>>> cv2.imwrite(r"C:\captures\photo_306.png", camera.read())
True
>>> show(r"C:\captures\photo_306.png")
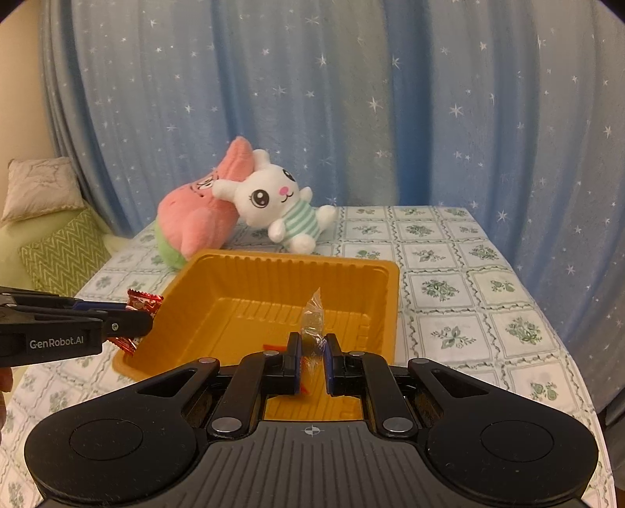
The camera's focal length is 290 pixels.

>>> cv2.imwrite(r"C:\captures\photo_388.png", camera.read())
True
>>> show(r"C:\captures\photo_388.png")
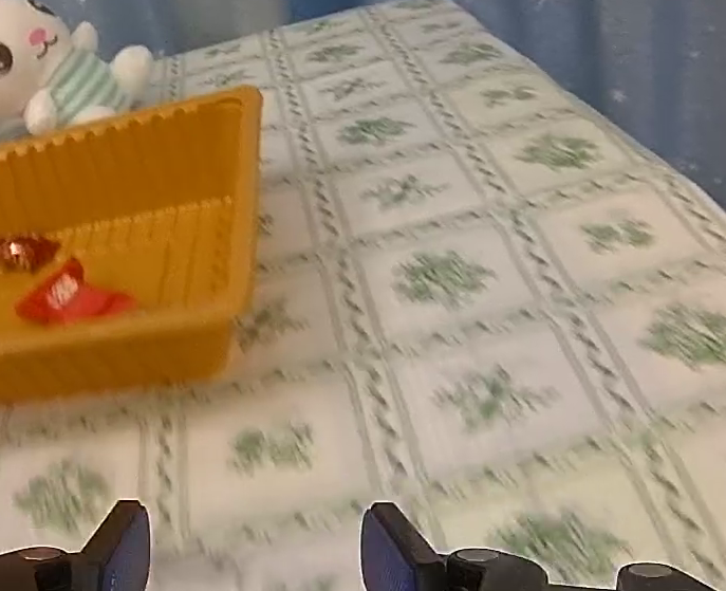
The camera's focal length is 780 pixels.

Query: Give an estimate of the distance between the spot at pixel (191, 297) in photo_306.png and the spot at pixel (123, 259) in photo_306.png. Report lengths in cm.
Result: 32.1 centimeters
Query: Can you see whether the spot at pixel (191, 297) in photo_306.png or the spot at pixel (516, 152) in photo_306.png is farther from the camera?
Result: the spot at pixel (516, 152) in photo_306.png
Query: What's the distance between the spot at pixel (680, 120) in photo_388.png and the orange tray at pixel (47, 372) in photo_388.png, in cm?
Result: 79.3 centimeters
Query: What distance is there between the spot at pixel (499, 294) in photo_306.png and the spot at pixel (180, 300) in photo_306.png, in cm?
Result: 42.5 centimeters
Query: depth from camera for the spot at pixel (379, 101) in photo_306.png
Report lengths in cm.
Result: 48.5 centimeters
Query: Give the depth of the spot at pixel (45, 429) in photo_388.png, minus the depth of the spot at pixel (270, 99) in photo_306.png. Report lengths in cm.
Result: -25.2 centimeters
